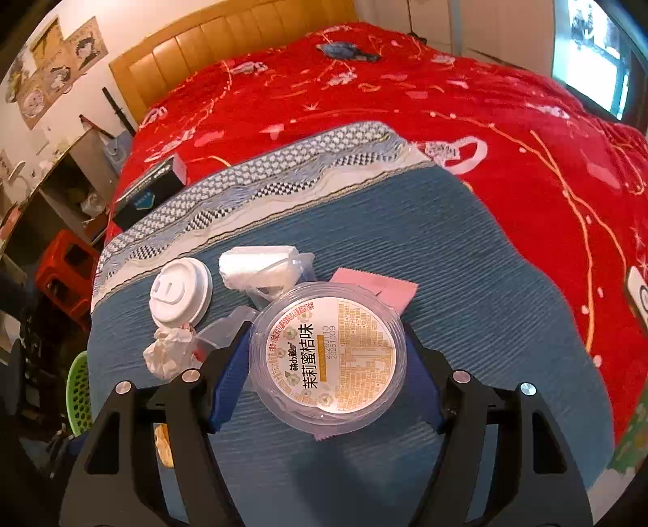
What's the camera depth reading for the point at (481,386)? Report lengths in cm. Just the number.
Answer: 6.4
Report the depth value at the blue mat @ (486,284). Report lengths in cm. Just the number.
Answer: 19.5
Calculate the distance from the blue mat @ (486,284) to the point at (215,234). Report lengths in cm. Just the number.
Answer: 31.5
